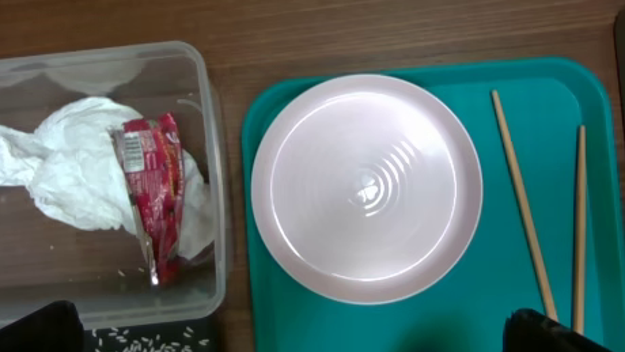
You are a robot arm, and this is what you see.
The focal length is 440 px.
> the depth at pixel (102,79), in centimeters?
Roughly 33.8 cm.
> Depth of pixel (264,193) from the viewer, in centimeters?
Roughly 37.2 cm.
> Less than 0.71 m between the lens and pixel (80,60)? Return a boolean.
True
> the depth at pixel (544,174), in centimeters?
Roughly 38.2 cm.
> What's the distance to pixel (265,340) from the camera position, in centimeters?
Roughly 37.7 cm.
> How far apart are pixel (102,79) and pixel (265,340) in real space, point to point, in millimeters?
Roughly 253 mm.
